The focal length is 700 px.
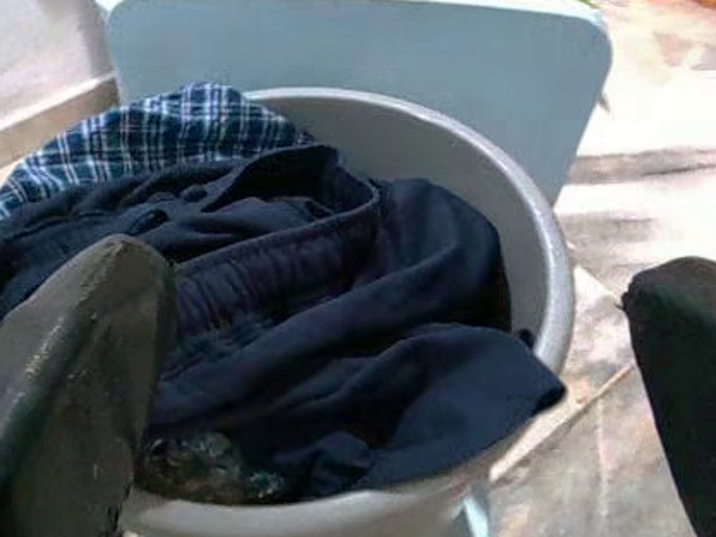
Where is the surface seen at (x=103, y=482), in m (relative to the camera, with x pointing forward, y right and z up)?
(0.076, -0.028, -0.024)

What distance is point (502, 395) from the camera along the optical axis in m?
0.32

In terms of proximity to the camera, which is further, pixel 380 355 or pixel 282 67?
pixel 282 67

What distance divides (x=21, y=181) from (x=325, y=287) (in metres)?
0.21

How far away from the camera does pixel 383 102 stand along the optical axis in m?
0.50

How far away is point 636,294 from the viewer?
3.82 inches

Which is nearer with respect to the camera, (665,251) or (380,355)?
(380,355)

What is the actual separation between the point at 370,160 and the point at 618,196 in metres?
0.87

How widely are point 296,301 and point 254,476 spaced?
0.09 m

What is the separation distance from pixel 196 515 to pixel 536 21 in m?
0.39

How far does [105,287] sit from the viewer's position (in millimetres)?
79

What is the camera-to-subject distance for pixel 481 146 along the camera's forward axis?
46.4cm

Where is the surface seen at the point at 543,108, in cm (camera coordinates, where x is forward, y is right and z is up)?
(52.7, 14.1, 12.1)

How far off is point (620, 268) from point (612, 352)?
17.2 centimetres

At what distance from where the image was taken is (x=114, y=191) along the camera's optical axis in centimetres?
42.0

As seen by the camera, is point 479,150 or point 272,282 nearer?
point 272,282

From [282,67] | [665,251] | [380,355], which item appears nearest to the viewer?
[380,355]

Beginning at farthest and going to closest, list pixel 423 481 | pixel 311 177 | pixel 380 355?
pixel 311 177
pixel 380 355
pixel 423 481

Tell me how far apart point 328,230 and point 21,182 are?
0.679 ft

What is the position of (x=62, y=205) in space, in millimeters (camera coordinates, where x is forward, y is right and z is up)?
(396, -172, 37)

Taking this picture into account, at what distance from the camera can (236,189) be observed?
423 mm

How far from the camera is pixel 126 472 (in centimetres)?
8.3

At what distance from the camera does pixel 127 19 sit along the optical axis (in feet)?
1.75
